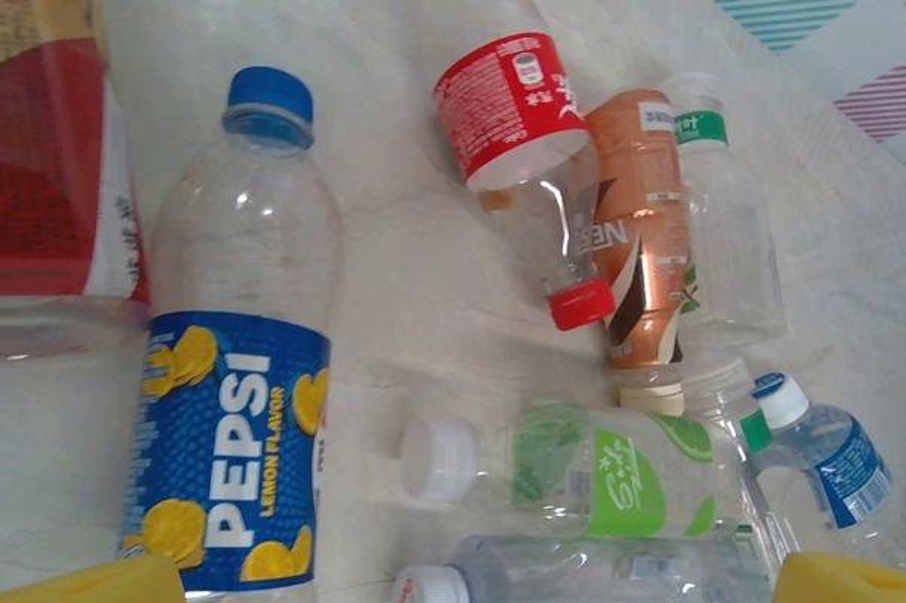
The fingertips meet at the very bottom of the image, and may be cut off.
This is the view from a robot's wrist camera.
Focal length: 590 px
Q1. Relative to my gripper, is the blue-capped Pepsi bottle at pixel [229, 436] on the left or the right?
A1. left

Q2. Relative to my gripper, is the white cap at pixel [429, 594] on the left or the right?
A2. left

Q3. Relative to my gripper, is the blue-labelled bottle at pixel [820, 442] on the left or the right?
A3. right

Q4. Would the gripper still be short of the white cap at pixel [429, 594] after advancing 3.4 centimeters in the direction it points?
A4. yes

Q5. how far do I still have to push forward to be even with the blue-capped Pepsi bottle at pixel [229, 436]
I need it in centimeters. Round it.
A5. 7

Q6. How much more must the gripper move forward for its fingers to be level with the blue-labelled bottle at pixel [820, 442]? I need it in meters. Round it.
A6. 0.21

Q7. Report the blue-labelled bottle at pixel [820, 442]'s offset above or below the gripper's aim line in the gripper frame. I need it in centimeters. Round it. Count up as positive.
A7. -11

